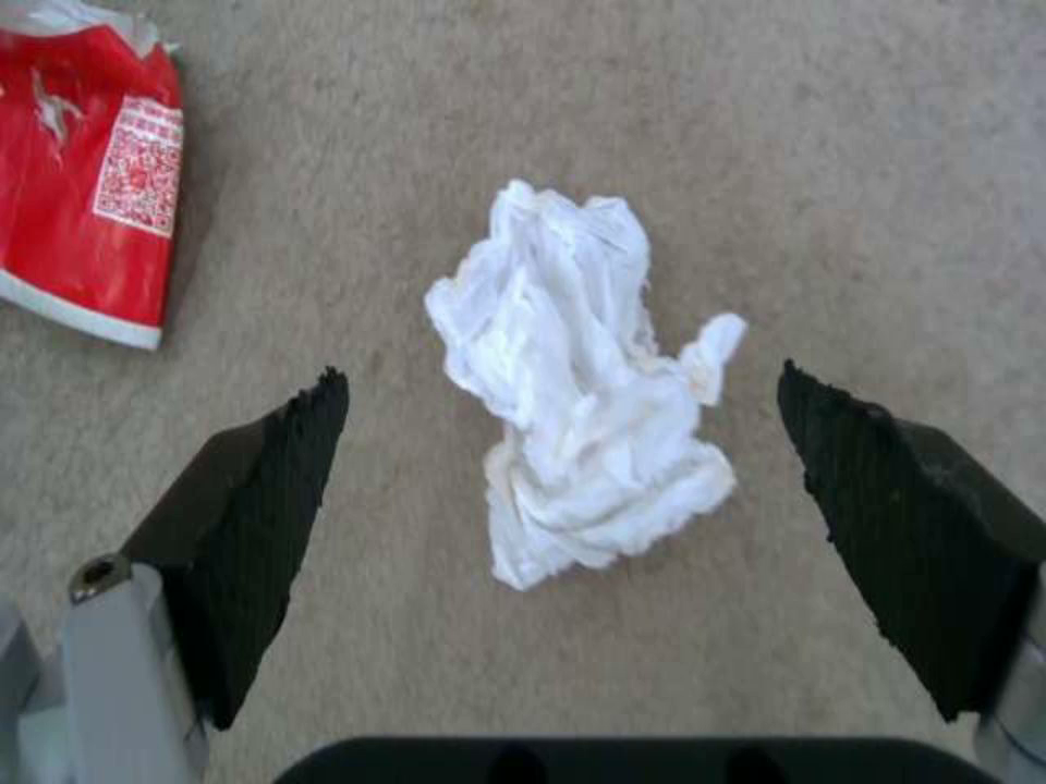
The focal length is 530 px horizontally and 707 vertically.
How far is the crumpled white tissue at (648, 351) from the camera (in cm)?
17.9
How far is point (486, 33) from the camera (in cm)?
22.2
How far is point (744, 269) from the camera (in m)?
0.202
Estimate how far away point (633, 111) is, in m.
0.214
